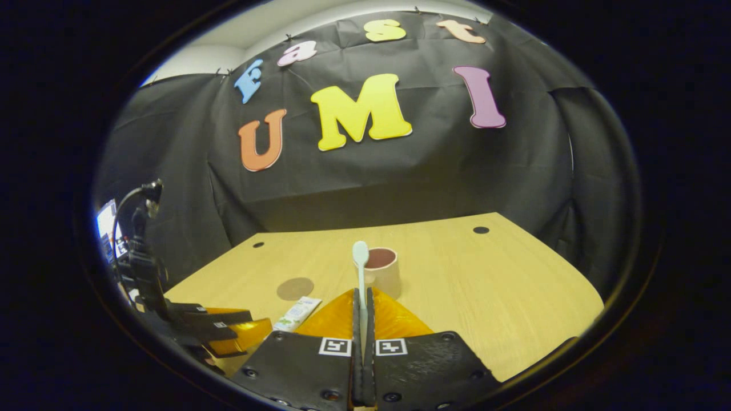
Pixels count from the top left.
Find the distance between the cup at (384, 273) and the camera. Answer in cm.
Answer: 26.9 centimeters.
Find the distance between the point at (296, 309) and the camera. Answer in cm.
Answer: 29.7 centimeters.
Find the distance between the point at (433, 309) and the camera. Answer in cm.
Answer: 26.0 centimeters.
Find the distance between the point at (442, 265) and the camera. Answer in cm.
Answer: 38.6 centimeters.
Find the distance between the point at (429, 161) and the camera. Answer in cm.
Answer: 56.0 centimeters.
Find the distance between the point at (358, 169) and the camera. Answer in cm.
Answer: 61.7 centimeters.
